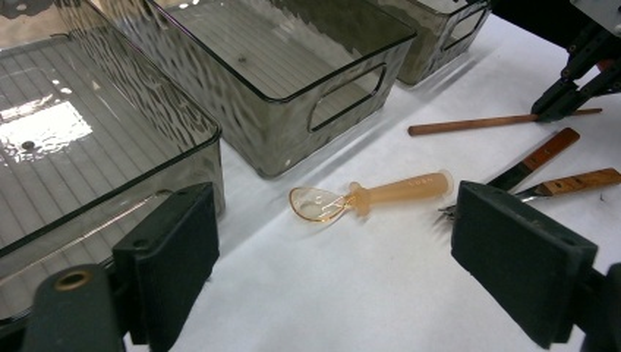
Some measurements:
Question: Which one is farther, camera-wise: the spot at (580, 267) or the amber spoon at (371, 200)? Use a full sentence.
Answer: Of the spot at (580, 267) and the amber spoon at (371, 200), the camera is farther from the amber spoon at (371, 200).

Question: Depth to the spot at (98, 143), please. Use a full sentence.
Answer: From where the picture was taken, the spot at (98, 143) is about 9 inches away.

Question: How far apart are the amber spoon at (371, 200) and the spot at (434, 129) in real space, point to point? Use a full sentence.
Answer: The amber spoon at (371, 200) and the spot at (434, 129) sit about 5 inches from each other.

Question: Measure how far the spot at (375, 170) and the spot at (320, 251) are from each other. Use a full sentence.
Answer: Measured point to point, the spot at (375, 170) and the spot at (320, 251) are 3 inches apart.

